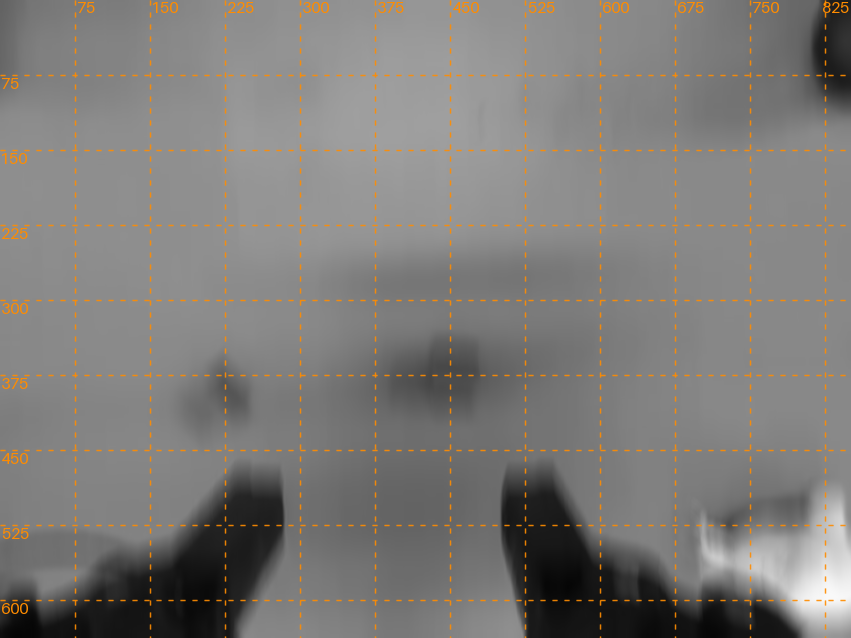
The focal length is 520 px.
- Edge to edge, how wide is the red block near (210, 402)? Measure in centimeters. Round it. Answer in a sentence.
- Side to side, the width of the red block near (210, 402) is about 5 centimetres.
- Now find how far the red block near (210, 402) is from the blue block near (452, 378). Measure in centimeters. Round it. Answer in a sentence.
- Measured in 3D, the distance from the blue block near (452, 378) to the red block near (210, 402) is 18 centimetres.
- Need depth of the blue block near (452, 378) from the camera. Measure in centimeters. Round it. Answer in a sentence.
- In camera coordinates, the blue block near (452, 378) has a depth of 37 centimetres.
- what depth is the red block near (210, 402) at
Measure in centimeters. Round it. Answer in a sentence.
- Along the camera's viewing axis, the red block near (210, 402) is 37 centimetres out.
